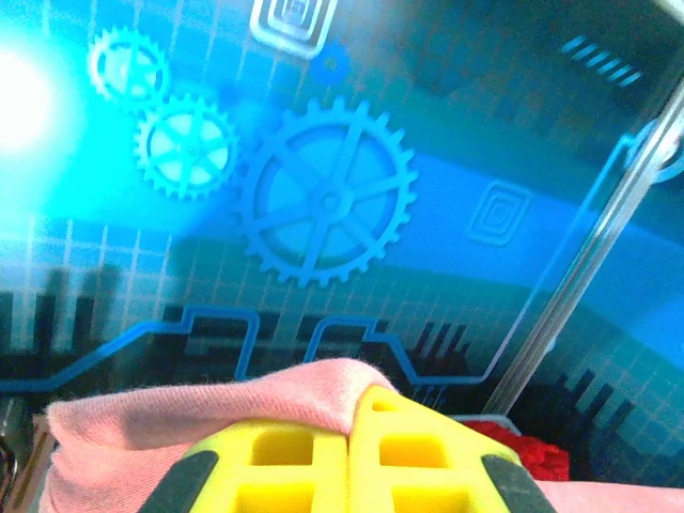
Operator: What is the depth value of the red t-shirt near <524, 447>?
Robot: 841 mm
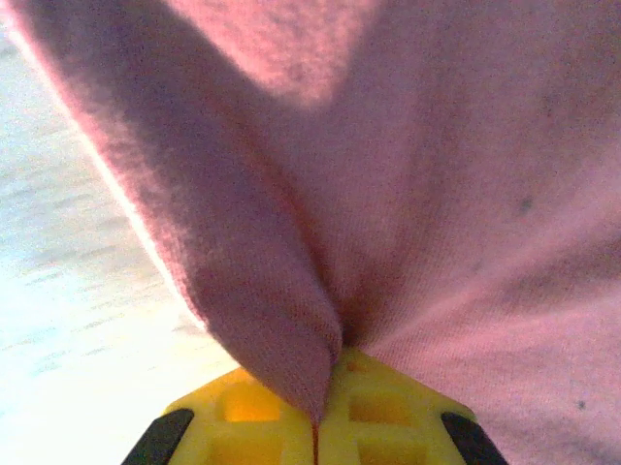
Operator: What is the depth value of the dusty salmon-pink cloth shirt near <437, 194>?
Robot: 86 mm
